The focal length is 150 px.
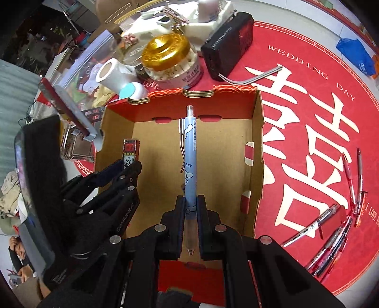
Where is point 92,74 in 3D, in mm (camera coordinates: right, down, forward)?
(-244, -217, 252)

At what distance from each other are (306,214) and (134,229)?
0.33m

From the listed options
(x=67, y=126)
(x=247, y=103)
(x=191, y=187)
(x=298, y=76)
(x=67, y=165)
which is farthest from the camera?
(x=67, y=165)

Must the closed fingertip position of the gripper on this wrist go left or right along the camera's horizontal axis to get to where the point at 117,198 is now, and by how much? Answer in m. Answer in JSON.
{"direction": "left", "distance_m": 0.065}

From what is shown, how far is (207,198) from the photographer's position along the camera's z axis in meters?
0.23

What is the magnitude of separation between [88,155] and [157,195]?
0.960 ft

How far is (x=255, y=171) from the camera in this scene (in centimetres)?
17.6

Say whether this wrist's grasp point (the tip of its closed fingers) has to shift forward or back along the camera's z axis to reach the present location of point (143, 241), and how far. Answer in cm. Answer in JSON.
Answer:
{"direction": "back", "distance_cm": 6.5}

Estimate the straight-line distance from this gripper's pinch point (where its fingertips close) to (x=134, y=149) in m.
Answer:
0.11

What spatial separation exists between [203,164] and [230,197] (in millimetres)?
69

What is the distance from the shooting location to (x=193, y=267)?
0.22m

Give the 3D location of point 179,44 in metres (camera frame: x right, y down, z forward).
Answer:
(-0.018, -0.186, 0.176)

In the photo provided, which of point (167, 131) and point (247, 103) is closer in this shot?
point (247, 103)

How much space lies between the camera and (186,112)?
0.23 metres

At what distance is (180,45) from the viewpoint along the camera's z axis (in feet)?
0.58

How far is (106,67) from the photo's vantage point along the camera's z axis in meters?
0.23

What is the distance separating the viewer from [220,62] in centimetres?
19.1

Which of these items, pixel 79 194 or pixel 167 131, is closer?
pixel 79 194

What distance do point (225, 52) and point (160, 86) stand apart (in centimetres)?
14.3

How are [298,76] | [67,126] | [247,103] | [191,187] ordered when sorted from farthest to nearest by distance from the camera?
[67,126]
[298,76]
[247,103]
[191,187]

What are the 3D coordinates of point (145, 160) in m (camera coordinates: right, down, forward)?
(-0.089, -0.002, 0.275)

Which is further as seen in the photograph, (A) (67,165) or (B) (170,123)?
(A) (67,165)

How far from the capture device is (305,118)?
19.3 centimetres

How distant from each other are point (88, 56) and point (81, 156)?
286 millimetres

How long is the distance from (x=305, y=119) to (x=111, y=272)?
0.30 m

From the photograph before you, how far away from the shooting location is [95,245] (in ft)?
0.22

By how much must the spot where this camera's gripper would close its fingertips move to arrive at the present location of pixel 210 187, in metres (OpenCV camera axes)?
(0.030, 0.004, 0.102)
